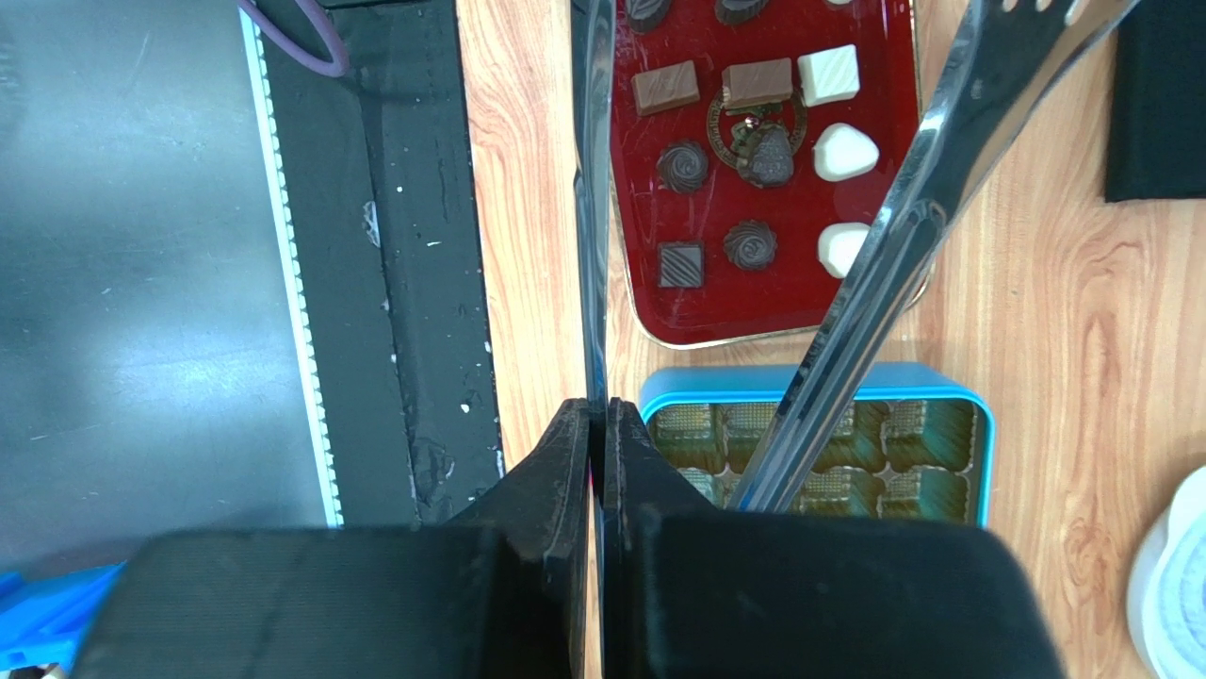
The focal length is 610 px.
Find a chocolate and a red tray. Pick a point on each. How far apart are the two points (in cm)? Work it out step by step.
Chocolate: pixel (684, 166), depth ≈ 33.3 cm
Red tray: pixel (793, 297), depth ≈ 35.7 cm
Offset in the image plane ≈ 9.8 cm
Depth offset = 35.7 - 33.3 = 2.4 cm
Distance = sqrt(offset in the image plane^2 + depth offset^2) = sqrt(9.8^2 + 2.4^2) = 10.1 cm
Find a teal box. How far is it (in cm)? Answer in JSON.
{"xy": [730, 383], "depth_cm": 33.8}
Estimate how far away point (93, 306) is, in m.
0.41
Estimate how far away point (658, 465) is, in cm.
9.6
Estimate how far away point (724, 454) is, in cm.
33.8
